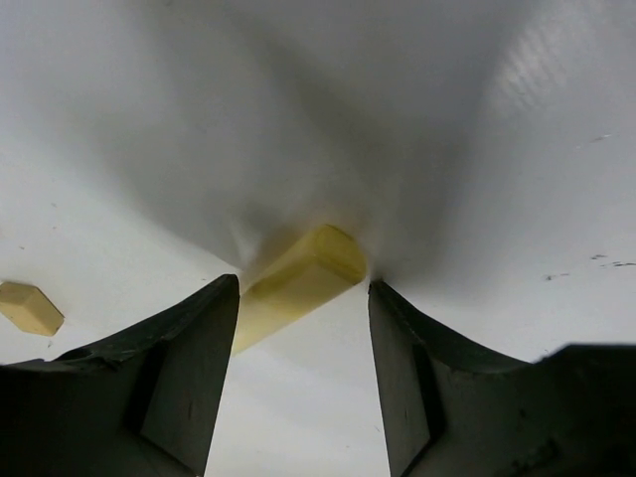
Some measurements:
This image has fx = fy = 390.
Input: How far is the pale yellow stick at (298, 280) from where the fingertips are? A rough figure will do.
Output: 2cm
